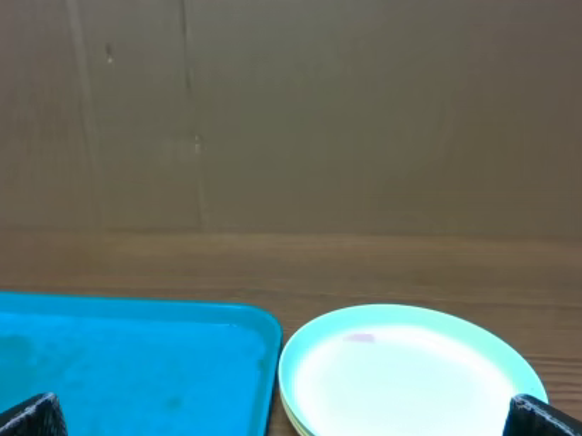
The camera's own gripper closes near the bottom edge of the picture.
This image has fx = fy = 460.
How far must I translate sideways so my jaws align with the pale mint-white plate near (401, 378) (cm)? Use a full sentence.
Compared with the fingertips, the pale mint-white plate near (401, 378) sits off to the side by 9.3 cm right.
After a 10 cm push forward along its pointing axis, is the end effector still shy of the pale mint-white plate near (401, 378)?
Yes
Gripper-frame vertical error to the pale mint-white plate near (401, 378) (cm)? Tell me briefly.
It's 17.2 cm down.
